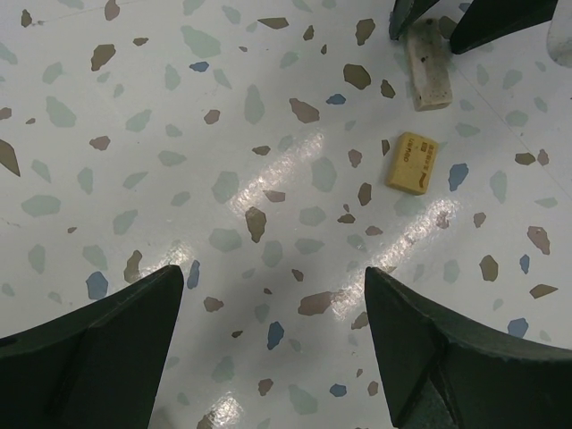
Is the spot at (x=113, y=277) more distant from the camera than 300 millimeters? No
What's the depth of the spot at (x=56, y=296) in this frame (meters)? 0.192
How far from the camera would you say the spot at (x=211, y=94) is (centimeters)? 20.8
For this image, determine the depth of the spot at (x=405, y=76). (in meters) 0.220
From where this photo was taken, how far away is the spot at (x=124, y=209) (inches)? 7.8
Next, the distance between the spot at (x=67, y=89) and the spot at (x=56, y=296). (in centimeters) 11.8
